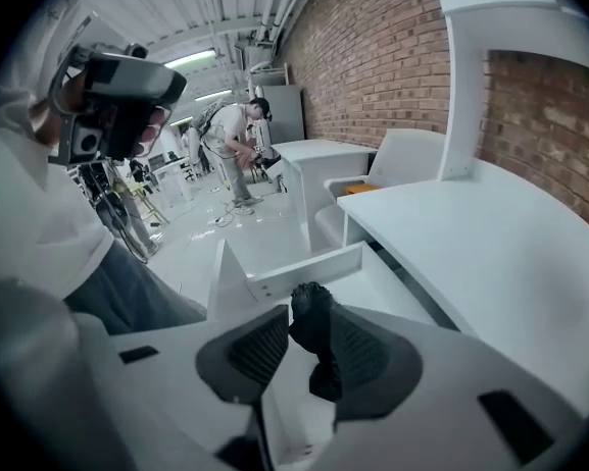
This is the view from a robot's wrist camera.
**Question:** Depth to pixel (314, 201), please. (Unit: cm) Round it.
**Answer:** 92 cm or so.

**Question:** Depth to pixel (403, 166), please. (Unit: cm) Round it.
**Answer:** 62 cm or so.

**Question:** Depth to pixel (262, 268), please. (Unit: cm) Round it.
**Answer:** 118 cm or so.

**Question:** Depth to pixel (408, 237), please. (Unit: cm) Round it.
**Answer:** 18 cm or so.

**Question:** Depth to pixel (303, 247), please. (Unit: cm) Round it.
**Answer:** 130 cm or so.

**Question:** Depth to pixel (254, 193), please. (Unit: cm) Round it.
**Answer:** 235 cm or so.

